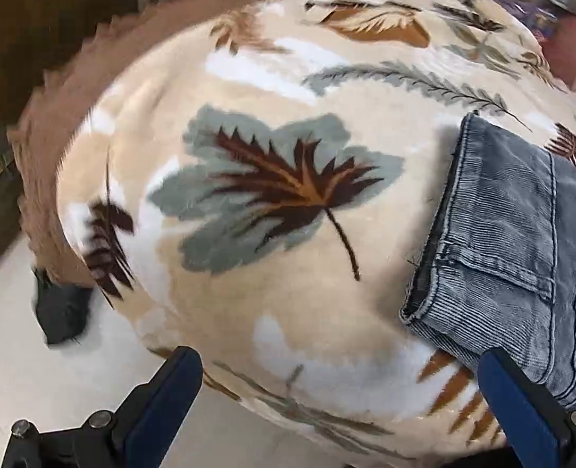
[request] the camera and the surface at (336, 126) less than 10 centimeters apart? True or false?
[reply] false
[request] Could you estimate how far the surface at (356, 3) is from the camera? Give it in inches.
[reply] It's roughly 16.0 inches from the lens.
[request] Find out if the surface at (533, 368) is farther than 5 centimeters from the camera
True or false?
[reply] true
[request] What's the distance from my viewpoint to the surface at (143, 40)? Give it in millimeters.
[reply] The surface at (143, 40) sits about 273 millimeters away.
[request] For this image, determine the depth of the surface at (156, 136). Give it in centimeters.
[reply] Its depth is about 21.6 centimeters.
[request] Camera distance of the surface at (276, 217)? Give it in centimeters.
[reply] Estimated at 18.7 centimeters.
